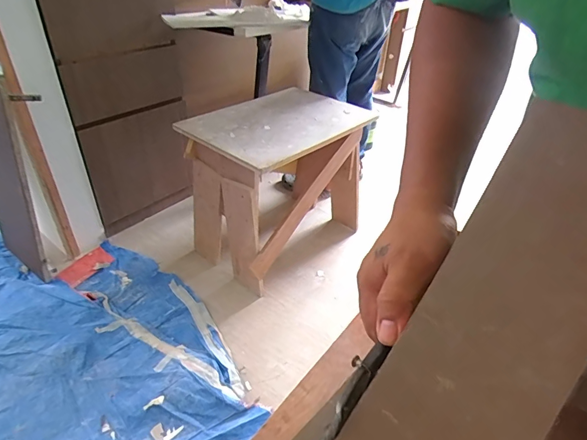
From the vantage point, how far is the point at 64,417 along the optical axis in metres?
1.04

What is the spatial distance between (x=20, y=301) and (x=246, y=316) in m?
0.74

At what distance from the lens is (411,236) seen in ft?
0.95

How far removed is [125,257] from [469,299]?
1.52 metres

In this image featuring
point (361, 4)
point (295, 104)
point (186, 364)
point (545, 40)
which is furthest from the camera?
point (295, 104)

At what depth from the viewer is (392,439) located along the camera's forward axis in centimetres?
24.4

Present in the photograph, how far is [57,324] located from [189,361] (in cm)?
45.4

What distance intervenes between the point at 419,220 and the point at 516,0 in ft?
0.50

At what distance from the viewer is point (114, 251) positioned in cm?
158.6

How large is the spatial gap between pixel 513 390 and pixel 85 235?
159.8 centimetres

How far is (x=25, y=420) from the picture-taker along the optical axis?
3.410ft

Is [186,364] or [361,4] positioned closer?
[186,364]

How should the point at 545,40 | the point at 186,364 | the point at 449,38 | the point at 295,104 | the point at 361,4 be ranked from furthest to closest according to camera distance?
the point at 295,104, the point at 361,4, the point at 186,364, the point at 449,38, the point at 545,40

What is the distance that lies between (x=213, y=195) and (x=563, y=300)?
115.8 centimetres

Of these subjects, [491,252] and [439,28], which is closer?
[491,252]

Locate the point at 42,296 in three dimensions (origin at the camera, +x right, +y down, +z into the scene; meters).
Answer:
(-0.835, 0.254, 1.315)

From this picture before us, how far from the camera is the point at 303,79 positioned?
1949 millimetres

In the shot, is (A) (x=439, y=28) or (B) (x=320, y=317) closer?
(A) (x=439, y=28)

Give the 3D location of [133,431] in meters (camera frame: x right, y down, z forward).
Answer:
(-0.411, 0.545, 1.015)

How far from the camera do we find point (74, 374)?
1130 millimetres

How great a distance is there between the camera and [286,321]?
1334mm

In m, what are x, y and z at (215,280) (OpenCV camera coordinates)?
(-0.289, 0.223, 1.463)

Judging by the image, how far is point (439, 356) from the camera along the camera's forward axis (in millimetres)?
251
